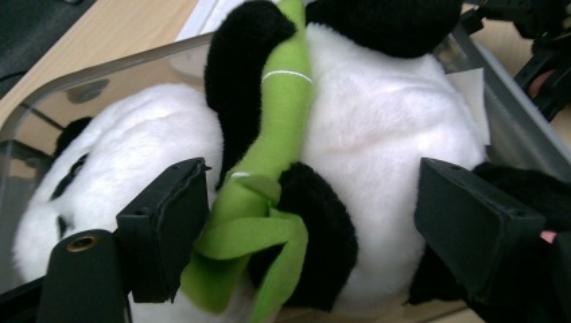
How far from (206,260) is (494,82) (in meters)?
0.14

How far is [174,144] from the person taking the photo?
0.381 ft

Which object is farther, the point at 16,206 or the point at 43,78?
the point at 43,78

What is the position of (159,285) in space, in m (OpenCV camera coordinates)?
(-0.029, 0.029, 0.067)

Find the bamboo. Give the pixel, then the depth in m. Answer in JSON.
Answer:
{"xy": [270, 167], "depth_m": 0.103}

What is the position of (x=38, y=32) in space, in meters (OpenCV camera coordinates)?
(-1.147, -0.599, 1.348)

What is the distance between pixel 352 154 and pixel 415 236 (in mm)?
38

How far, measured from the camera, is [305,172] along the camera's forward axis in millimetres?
107

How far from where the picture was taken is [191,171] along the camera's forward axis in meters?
0.09

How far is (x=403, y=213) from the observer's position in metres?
0.10

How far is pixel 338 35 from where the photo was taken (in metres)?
0.13

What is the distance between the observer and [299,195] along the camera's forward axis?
10.5cm

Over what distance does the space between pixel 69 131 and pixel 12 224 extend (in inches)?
2.20

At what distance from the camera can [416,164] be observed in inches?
4.22

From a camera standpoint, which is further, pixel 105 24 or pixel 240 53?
pixel 105 24

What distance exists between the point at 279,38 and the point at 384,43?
44 mm

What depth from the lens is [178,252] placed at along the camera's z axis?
0.07 meters
